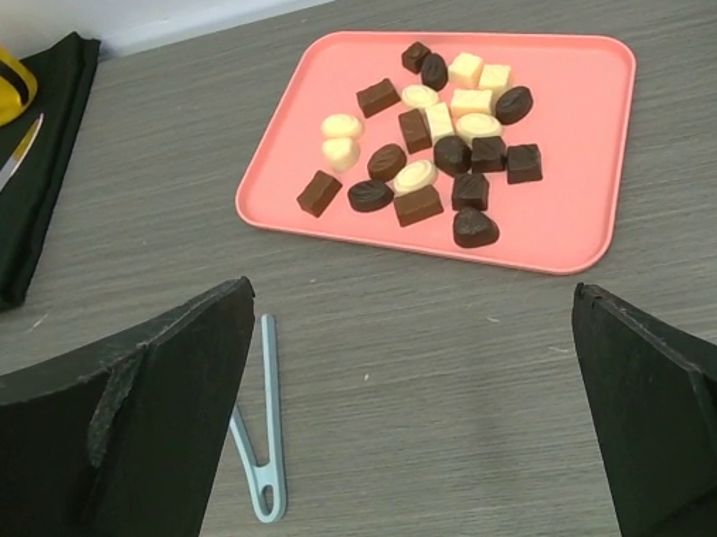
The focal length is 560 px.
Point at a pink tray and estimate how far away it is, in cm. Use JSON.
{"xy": [556, 221], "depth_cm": 40.0}
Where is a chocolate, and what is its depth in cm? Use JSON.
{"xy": [380, 97], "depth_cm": 48.4}
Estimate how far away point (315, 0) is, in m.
0.606
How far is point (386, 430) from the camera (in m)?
0.357
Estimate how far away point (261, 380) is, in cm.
39.5
